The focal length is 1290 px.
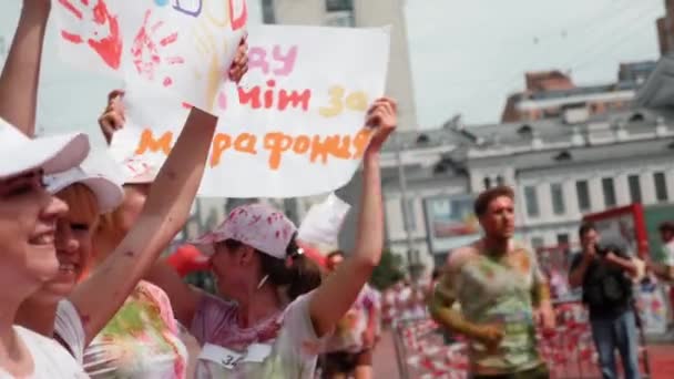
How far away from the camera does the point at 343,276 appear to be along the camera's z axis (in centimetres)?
341

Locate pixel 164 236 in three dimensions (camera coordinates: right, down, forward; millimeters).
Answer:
(-351, 96, 2633)

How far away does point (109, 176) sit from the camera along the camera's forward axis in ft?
8.13

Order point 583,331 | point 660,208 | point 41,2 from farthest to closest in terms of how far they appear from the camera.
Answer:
point 660,208 > point 583,331 > point 41,2

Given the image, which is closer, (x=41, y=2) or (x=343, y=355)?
(x=41, y=2)

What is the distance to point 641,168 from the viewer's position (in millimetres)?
79750

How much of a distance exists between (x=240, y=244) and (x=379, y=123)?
0.60 m

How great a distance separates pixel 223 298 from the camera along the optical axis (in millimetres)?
4176

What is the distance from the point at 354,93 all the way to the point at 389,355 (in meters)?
21.1

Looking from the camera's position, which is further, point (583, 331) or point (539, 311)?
point (583, 331)

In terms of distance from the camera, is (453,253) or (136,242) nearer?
(136,242)

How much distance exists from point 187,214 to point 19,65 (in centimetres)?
45

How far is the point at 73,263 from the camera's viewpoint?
2400mm

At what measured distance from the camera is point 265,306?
12.9 ft

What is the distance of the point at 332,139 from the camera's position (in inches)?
155

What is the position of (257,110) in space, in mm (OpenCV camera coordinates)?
(-245, -245, 3996)

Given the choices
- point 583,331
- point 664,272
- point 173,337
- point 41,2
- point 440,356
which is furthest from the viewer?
point 440,356

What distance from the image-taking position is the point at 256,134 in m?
3.96

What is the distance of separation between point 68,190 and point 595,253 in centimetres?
845

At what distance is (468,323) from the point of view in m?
6.04

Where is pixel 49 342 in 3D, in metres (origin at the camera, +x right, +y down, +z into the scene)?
(-0.49, 0.26, 2.22)

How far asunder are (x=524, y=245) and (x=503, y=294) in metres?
0.40

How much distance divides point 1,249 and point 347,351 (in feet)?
23.9
